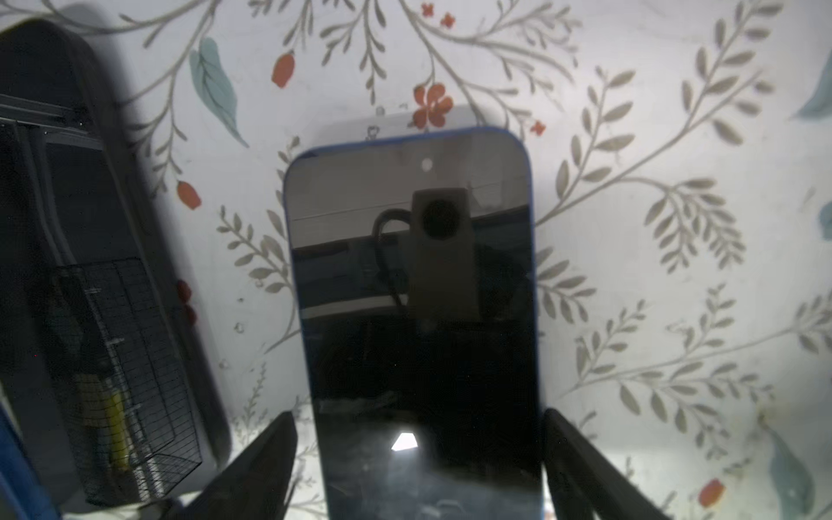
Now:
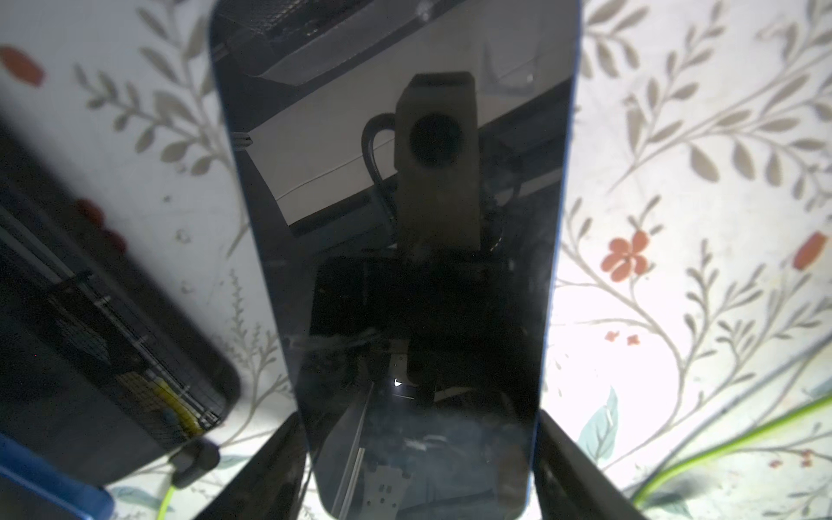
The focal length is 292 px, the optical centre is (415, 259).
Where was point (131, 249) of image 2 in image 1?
[198, 324]
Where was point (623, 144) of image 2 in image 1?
[574, 368]
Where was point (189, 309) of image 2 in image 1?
[218, 381]
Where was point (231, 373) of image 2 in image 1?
[227, 444]
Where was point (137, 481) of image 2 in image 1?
[96, 517]
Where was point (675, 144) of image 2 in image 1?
[612, 379]
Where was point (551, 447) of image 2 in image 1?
on the gripper
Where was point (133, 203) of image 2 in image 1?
[215, 294]
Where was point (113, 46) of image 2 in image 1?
[251, 204]
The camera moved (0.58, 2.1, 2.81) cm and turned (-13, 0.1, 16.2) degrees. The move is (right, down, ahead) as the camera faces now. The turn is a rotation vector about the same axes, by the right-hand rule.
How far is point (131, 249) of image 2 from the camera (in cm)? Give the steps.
Same point in image 1: (198, 324)
Lens distortion: small
Corrected for the turn = (198, 324) rotated by (13, -0.1, -16.2) degrees = (224, 313)
Disparity in x = 224 - 131 = 93 px
Pixels from centre = 224 - 415 = -191 px
Depth = (focal length * move right - pixels from centre * move ahead) / disparity = (292 * 0.58 - (-191) * 2.81) / 93 = (169.36 - (-536.71)) / 93 = 706.07 / 93 = 7.6 cm
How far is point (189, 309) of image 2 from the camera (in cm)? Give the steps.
Same point in image 1: (218, 381)
Lens distortion: small
Corrected for the turn = (218, 381) rotated by (13, -0.1, -16.2) degrees = (263, 354)
Disparity in x = 263 - 189 = 74 px
Pixels from centre = 263 - 415 = -152 px
Depth = (focal length * move right - pixels from centre * move ahead) / disparity = (292 * 0.58 - (-152) * 2.81) / 74 = (169.36 - (-427.12)) / 74 = 596.48 / 74 = 8.1 cm
